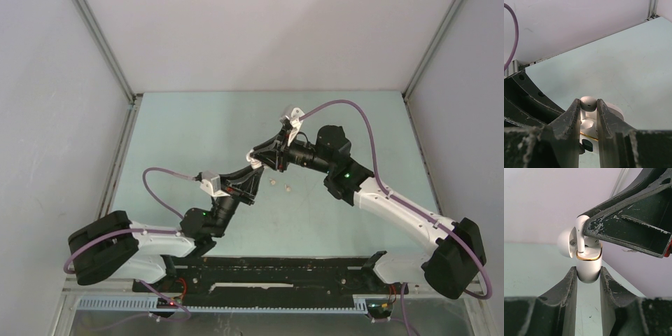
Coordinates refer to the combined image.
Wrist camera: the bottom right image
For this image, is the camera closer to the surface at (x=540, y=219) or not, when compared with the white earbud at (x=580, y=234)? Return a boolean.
False
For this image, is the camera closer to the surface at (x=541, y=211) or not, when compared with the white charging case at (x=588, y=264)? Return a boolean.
False
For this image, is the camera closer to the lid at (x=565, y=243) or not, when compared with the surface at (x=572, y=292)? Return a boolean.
False
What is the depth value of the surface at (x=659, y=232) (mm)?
I'd estimate 139 millimeters.
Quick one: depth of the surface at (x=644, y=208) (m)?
The surface at (x=644, y=208) sits about 0.131 meters away.
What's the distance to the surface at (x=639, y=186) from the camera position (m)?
About 0.147 meters.
